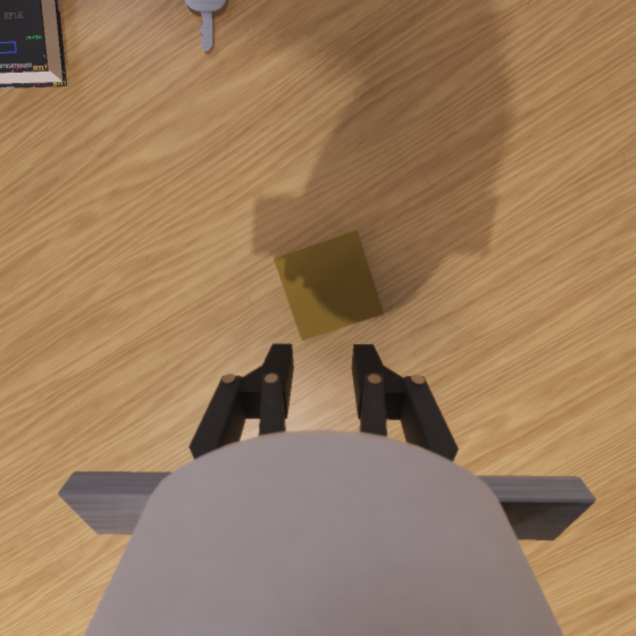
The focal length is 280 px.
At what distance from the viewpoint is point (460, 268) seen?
0.546ft

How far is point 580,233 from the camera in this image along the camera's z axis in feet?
0.536

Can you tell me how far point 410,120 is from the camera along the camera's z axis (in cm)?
15.9

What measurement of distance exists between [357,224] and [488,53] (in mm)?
116

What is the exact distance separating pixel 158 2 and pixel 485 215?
0.218 meters

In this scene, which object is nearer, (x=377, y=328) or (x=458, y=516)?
(x=458, y=516)

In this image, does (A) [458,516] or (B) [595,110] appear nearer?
(A) [458,516]

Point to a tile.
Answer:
(328, 285)

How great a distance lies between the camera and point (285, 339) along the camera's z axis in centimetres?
17.2

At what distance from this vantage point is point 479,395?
0.570ft

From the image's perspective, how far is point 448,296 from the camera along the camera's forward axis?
0.168 meters

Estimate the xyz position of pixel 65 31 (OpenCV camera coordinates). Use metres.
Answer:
(-0.142, -0.161, 0.157)

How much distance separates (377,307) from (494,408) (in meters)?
0.097

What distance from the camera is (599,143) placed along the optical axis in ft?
0.520

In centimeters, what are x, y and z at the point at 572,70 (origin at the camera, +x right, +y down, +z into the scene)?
(14.1, -13.6, 15.5)

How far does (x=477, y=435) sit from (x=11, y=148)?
0.328m

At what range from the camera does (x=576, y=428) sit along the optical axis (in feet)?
0.573

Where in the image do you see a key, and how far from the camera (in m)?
(208, 16), 0.153 m

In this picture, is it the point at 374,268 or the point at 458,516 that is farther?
the point at 374,268
